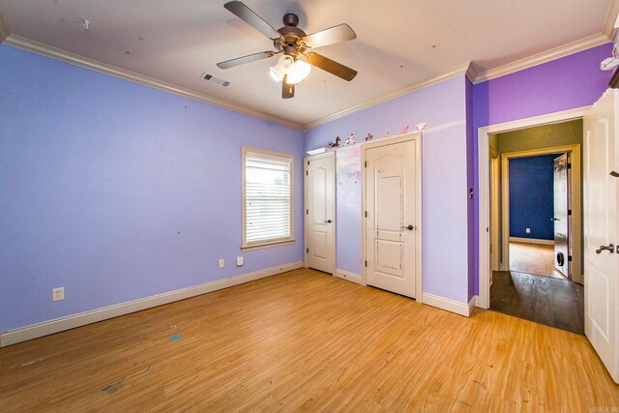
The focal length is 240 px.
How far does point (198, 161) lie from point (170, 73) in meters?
1.09

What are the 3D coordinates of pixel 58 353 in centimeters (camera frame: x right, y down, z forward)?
(-221, 129, 207)

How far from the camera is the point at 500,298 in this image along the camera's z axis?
312cm

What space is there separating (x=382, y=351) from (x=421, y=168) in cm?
218

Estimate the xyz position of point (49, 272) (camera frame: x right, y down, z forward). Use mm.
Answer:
(-2595, 657, 2350)

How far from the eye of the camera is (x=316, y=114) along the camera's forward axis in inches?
163

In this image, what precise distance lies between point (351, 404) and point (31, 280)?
3.11 metres

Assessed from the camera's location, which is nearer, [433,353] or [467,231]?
[433,353]

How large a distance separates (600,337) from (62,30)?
5216 mm

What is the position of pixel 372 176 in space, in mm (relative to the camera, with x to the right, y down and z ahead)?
(962, -456, 3572)

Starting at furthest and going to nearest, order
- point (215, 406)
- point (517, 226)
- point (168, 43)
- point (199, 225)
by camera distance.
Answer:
point (517, 226), point (199, 225), point (168, 43), point (215, 406)

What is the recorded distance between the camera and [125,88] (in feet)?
9.13

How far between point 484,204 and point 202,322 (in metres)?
3.54

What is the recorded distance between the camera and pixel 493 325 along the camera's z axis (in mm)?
2469

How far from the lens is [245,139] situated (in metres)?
3.86

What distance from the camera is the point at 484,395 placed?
1586 millimetres

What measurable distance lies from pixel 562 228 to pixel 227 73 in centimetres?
589

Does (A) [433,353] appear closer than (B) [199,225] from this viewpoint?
Yes

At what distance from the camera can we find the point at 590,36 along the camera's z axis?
2.16 metres

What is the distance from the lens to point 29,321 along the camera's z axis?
7.42 ft

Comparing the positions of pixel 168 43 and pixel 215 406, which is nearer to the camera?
pixel 215 406

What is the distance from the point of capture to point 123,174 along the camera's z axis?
2.76m

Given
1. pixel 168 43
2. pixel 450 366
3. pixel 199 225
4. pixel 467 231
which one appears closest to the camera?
pixel 450 366
